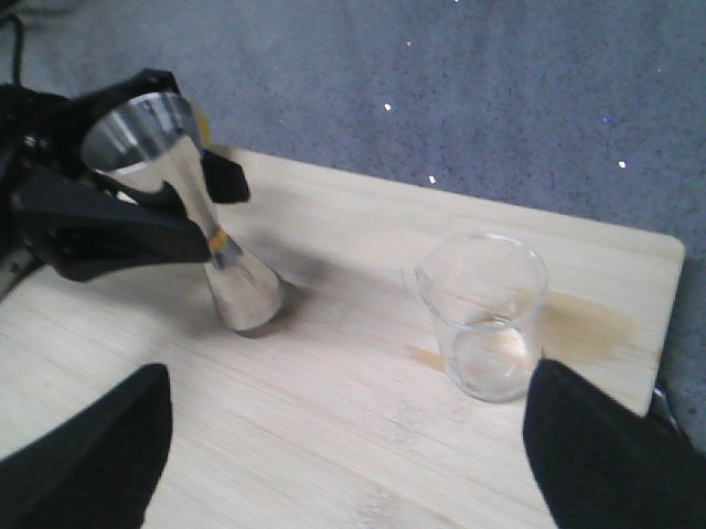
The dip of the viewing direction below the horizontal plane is 45 deg.
